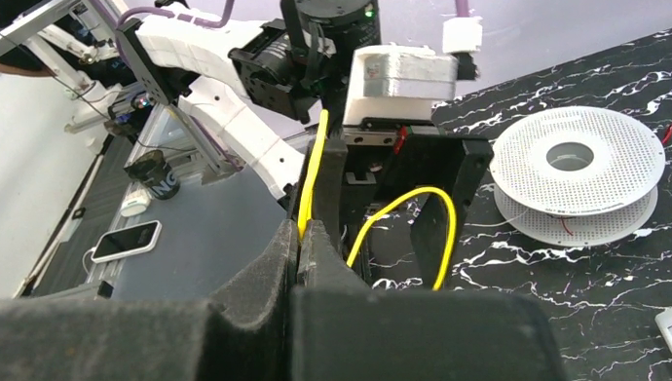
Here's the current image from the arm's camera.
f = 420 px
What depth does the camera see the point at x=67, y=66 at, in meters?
Approximately 1.253 meters.

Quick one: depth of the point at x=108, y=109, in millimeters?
Approximately 1313 millimeters.

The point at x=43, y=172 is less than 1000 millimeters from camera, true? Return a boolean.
False

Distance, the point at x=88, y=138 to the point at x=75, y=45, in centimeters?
Approximately 191.6 centimeters.

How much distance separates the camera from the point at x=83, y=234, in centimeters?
Approximately 235.1 centimeters.

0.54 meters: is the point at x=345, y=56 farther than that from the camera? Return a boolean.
False

